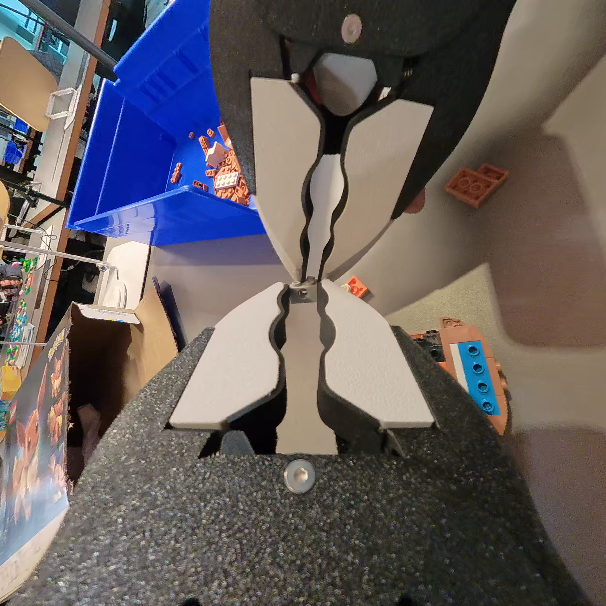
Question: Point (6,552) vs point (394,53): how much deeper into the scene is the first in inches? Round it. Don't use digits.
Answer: nine inches

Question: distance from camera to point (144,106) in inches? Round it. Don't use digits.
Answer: fourteen inches

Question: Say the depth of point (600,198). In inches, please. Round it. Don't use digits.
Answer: five inches

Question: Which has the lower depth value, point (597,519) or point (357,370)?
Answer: point (357,370)

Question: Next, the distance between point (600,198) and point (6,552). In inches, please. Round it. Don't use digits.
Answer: twenty-five inches

